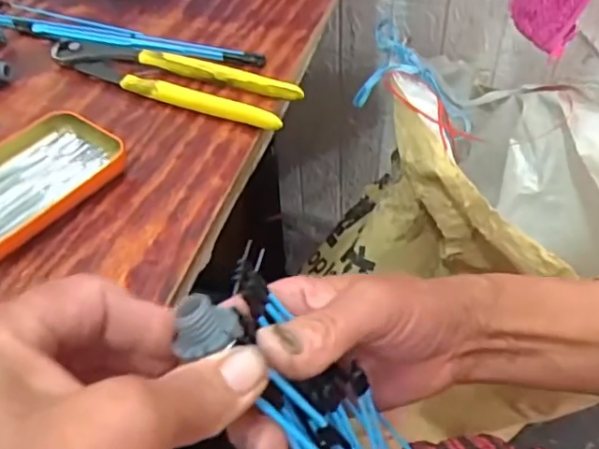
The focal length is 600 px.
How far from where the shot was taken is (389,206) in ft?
2.10

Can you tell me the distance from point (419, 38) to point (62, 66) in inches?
22.52

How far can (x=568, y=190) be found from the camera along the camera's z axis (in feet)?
2.10

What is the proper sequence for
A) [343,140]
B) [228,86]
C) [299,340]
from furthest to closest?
[343,140] → [228,86] → [299,340]

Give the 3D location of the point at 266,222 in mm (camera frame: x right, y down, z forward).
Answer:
(-63, -4, 1136)

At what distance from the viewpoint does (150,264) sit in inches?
13.88

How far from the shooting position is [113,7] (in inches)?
22.18

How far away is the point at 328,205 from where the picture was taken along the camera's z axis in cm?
121.2

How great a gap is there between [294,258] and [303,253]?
0.03 metres

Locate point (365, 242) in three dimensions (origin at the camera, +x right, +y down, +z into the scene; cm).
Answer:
(7.3, 2.0, 66.4)

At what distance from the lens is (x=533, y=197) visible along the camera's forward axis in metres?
0.66

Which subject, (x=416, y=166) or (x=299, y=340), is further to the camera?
(x=416, y=166)

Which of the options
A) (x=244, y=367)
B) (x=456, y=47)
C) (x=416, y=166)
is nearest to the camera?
(x=244, y=367)

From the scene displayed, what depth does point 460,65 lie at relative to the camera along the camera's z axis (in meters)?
0.86

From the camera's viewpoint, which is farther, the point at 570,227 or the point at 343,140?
the point at 343,140

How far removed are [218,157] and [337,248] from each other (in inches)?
18.13

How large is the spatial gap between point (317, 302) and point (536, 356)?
0.391ft

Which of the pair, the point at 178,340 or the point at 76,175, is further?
the point at 76,175

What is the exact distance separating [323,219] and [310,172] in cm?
10.9

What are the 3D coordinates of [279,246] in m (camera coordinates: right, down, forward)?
(-0.039, 0.042, 1.153)

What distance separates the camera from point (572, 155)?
62.1cm

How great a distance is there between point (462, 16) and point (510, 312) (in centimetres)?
65.2

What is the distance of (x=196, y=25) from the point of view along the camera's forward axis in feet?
1.74
